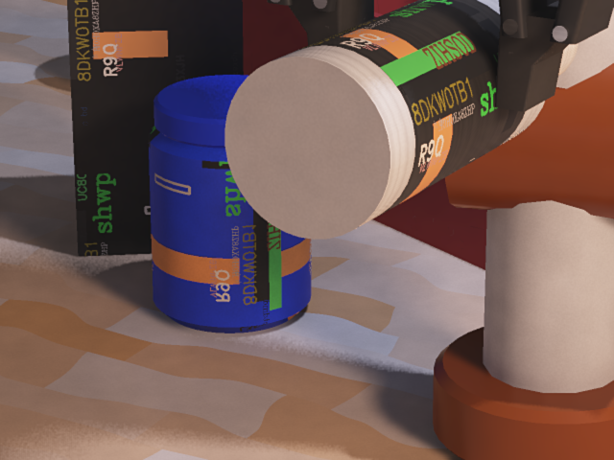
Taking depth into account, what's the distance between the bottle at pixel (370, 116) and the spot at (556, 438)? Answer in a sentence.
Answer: The distance from the bottle at pixel (370, 116) to the spot at (556, 438) is 42 centimeters.
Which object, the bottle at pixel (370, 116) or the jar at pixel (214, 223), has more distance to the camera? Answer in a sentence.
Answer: Comparing how far the bottle at pixel (370, 116) and the jar at pixel (214, 223) are from the camera, the farther is the jar.
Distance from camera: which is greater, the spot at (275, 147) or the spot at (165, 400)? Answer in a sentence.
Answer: Of the two, the spot at (275, 147) and the spot at (165, 400), the farther is the spot at (165, 400).
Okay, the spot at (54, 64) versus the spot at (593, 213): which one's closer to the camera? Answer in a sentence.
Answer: Of the spot at (54, 64) and the spot at (593, 213), nearest the camera position is the spot at (593, 213).
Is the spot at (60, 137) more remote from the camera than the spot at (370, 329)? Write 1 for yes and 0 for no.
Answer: 1
